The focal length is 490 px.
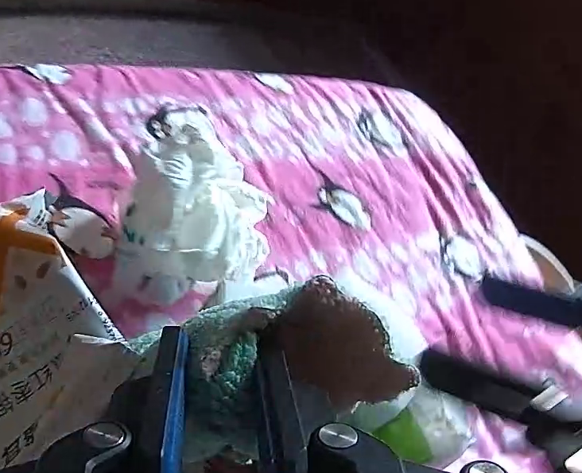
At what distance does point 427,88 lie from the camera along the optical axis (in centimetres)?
152.3

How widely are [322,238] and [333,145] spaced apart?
0.097 m

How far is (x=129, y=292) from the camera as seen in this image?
206 millimetres

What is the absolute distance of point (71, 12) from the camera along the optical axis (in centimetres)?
112.1

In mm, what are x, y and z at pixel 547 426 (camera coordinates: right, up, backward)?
(81, -57, -128)

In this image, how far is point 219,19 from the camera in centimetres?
139.6

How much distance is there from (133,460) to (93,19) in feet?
4.457

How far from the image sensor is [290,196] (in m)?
0.339

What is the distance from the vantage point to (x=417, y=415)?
20.5 centimetres

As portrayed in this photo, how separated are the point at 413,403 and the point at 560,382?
231 mm

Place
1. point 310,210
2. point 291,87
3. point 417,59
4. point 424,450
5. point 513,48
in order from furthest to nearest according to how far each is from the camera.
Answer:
point 417,59
point 513,48
point 291,87
point 310,210
point 424,450

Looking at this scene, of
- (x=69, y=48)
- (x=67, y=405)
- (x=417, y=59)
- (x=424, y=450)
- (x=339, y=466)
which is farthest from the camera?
(x=417, y=59)

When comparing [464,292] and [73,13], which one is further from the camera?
[73,13]

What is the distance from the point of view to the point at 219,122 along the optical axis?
34.7 cm

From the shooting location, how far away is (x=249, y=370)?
11.0 centimetres

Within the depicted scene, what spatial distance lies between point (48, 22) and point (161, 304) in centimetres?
120.0

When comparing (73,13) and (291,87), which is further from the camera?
(73,13)

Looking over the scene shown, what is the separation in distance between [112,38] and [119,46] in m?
0.038

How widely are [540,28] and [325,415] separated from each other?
1404 mm

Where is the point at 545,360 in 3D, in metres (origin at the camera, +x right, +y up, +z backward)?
(0.216, -0.102, -0.363)

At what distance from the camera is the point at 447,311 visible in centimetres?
35.0

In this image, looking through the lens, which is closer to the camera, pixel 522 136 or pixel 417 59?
pixel 522 136

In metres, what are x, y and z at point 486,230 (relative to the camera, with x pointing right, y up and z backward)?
(0.183, 0.005, -0.431)
